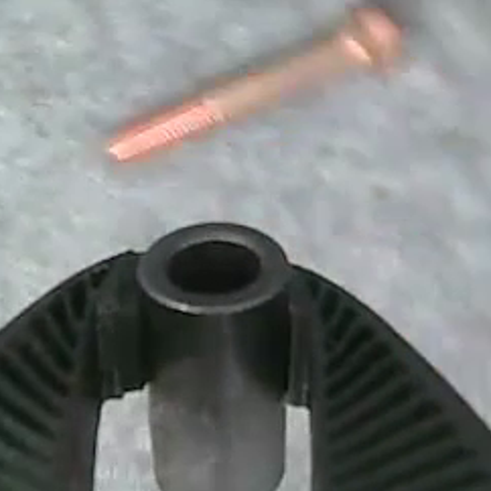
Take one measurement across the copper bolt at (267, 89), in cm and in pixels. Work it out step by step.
Actual size ~ 7.6 cm
Edges: (124, 161), (396, 25)
Apparent size = sqrt((396 - 124)**2 + (161 - 25)**2) = 304 px
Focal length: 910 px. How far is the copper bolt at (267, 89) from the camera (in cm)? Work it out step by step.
Depth = focal length * actual size / apparent size = 910 * 7.6 / 304 = 22.8 cm
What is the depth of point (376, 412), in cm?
10.0
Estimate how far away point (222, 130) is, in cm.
22.8
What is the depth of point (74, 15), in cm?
22.0
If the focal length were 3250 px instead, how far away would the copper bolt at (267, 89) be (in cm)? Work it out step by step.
Depth = focal length * actual size / apparent size = 3250 * 7.6 / 304 = 81.2 cm
